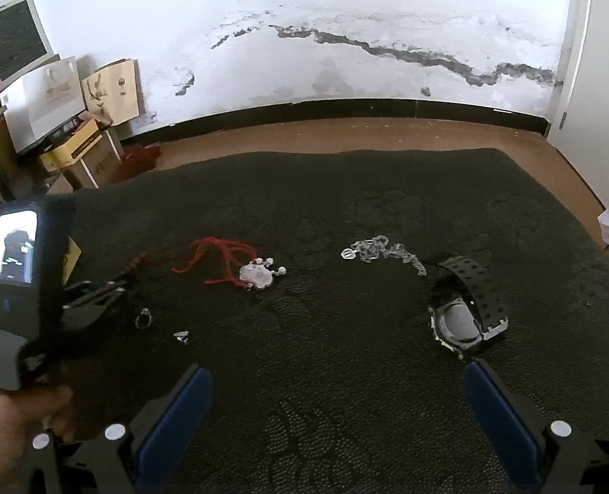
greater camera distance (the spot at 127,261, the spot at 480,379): the spot at 127,261
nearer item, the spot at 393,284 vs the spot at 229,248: the spot at 393,284
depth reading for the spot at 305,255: 294 millimeters
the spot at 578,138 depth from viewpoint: 1009 millimeters
